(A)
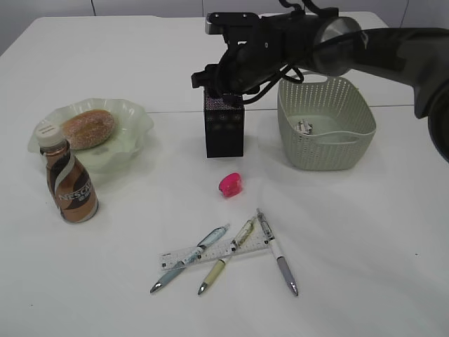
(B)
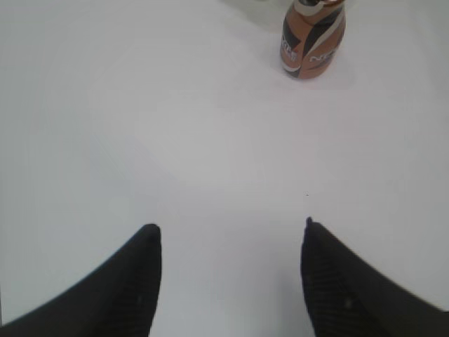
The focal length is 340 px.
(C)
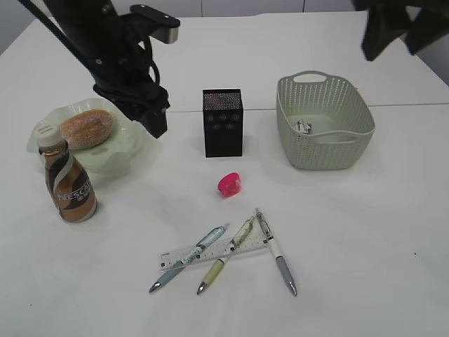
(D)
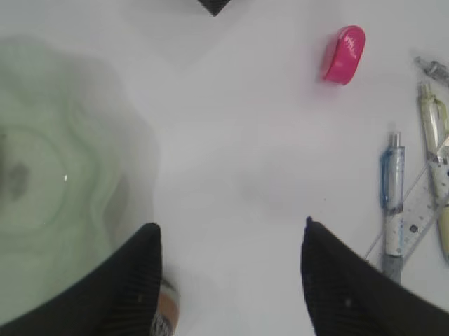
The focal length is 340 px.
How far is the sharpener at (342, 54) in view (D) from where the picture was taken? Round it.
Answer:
About 0.24 m
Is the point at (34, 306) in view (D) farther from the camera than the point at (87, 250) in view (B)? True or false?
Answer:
False
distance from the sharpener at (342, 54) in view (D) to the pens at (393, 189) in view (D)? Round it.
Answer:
About 0.11 m
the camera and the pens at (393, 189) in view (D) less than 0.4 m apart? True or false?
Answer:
True
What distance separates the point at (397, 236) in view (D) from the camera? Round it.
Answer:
About 0.27 m
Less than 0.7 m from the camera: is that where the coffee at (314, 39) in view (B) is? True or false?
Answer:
True
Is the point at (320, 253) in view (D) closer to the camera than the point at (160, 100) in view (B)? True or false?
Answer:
True
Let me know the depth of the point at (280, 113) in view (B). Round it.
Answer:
About 0.39 m
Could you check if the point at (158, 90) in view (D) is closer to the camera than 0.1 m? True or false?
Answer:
False
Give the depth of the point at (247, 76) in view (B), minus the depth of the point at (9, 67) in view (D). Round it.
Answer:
0.17 m
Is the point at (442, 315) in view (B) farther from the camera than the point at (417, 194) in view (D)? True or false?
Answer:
False
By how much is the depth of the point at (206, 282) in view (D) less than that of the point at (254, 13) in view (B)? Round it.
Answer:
0.13 m
